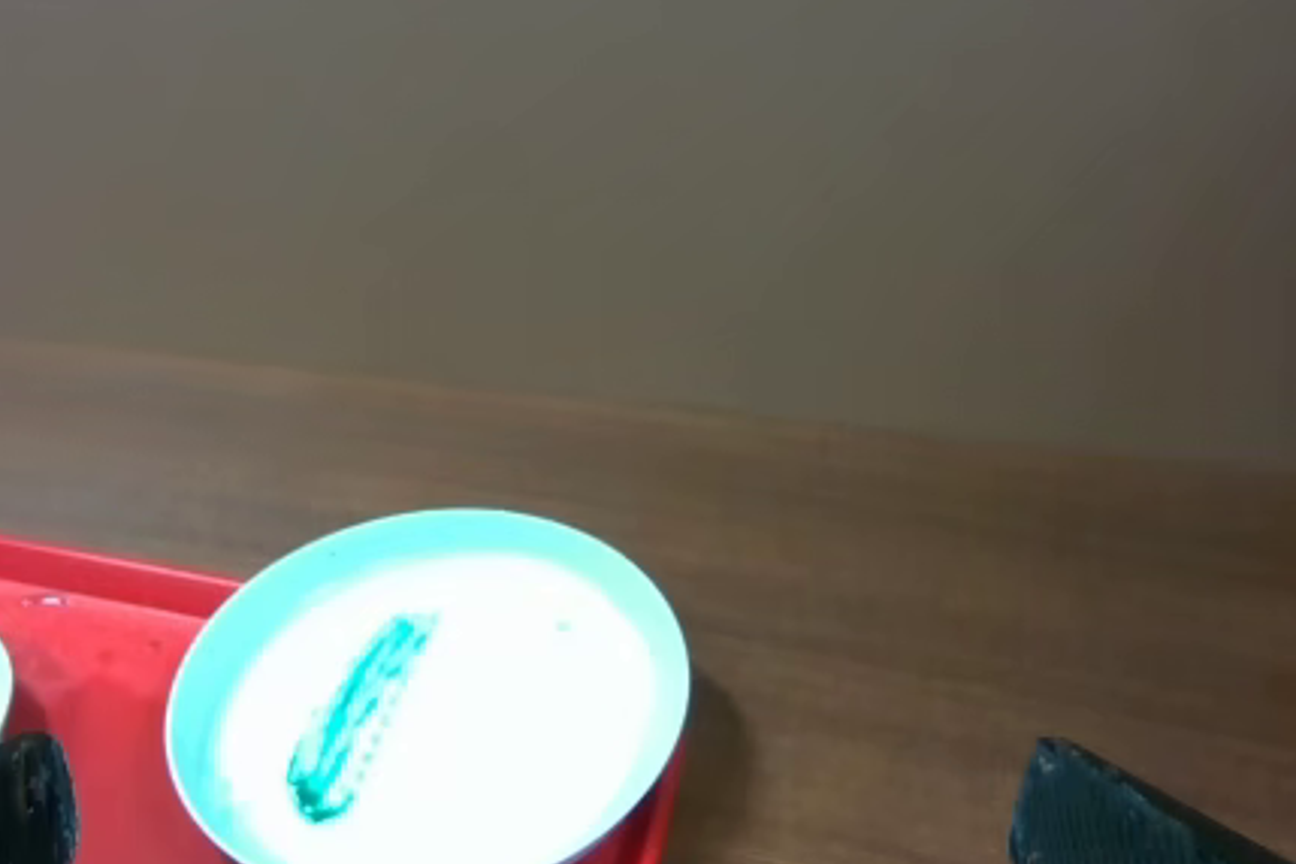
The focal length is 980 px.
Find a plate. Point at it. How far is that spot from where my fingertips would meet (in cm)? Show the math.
Where the fingertips would meet: at (542, 782), depth: about 9.5 cm
Plate: at (427, 696), depth: about 36.3 cm
Ahead = object depth - fingertip depth = 36.3 - 9.5 = 26.8 cm
Right of the fingertips: about -4.3 cm
Down from the fingertips: about 6.7 cm
Distance = sqrt(ahead^2 + right^2 + down^2) = sqrt(26.8^2 + (-4.3)^2 + 6.7^2) = 28.0 cm
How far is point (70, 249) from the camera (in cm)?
71.3
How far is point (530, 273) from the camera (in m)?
0.627
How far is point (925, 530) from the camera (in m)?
0.500
